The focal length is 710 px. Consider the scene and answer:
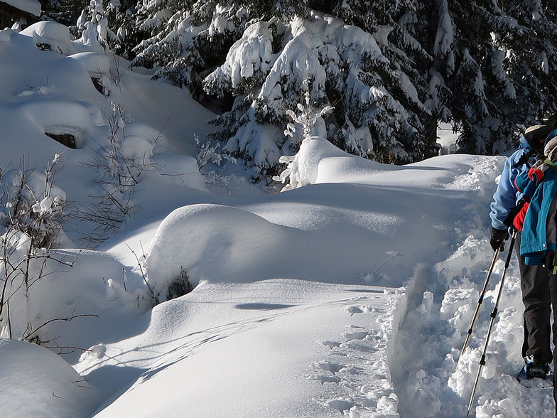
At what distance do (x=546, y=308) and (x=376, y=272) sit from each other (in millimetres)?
2233

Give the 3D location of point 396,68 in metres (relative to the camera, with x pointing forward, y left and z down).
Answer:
(14.24, -2.29, -2.75)

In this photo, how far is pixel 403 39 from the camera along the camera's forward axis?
52.1 feet

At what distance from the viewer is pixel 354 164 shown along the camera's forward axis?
11.0 m

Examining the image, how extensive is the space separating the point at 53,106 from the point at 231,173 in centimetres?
365

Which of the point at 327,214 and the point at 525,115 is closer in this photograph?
the point at 327,214

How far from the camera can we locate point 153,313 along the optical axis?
5921 mm

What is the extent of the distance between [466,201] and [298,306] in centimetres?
460

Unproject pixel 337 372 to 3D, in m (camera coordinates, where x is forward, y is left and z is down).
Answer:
(4.20, -0.34, 0.96)

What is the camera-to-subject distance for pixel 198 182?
1154cm

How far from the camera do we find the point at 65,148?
12.1 metres

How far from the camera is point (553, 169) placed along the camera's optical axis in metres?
3.90

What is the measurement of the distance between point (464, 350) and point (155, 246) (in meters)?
2.83

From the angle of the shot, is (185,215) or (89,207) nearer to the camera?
(185,215)

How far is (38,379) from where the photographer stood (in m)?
4.21

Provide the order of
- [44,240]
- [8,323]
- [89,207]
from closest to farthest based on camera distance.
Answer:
[8,323]
[44,240]
[89,207]

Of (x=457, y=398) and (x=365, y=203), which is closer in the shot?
(x=457, y=398)

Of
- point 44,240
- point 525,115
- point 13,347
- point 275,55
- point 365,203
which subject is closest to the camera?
point 13,347

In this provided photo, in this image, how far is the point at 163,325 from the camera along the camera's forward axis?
18.7ft

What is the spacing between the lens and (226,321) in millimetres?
5549

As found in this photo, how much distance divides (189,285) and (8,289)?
156 cm

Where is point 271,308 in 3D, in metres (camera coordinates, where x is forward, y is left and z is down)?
(5.76, 0.06, 0.80)

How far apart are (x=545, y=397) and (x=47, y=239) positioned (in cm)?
472
